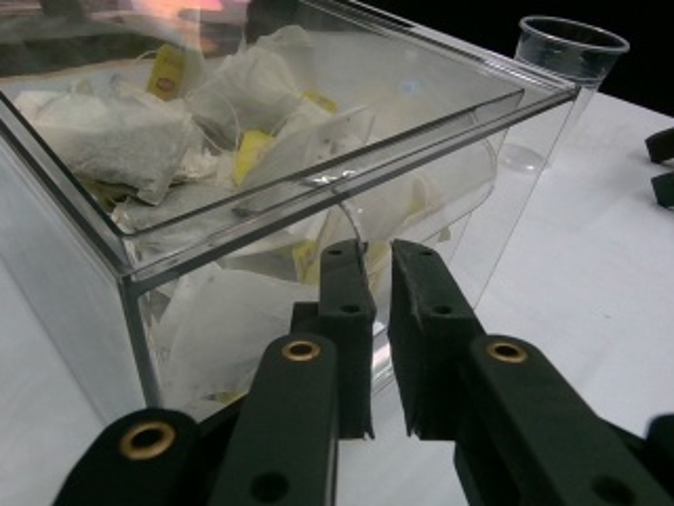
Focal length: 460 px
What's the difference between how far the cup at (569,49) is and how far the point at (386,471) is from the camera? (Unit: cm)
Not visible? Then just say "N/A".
roughly 12.8 cm
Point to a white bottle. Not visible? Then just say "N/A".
N/A
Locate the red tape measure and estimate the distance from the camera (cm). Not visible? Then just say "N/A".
N/A
